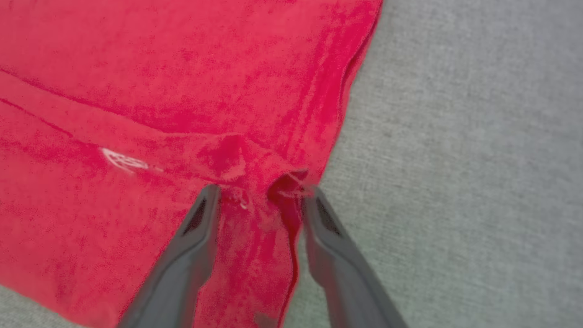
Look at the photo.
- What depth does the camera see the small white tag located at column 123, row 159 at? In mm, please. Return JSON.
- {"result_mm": 118}
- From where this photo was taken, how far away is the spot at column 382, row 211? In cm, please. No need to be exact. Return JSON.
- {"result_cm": 12}
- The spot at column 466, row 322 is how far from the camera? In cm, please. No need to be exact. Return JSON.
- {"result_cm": 12}
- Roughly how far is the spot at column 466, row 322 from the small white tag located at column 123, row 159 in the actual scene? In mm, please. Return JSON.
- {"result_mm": 146}
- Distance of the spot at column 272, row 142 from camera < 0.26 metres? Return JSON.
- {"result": true}
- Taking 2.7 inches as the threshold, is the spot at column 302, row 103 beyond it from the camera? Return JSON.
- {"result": true}
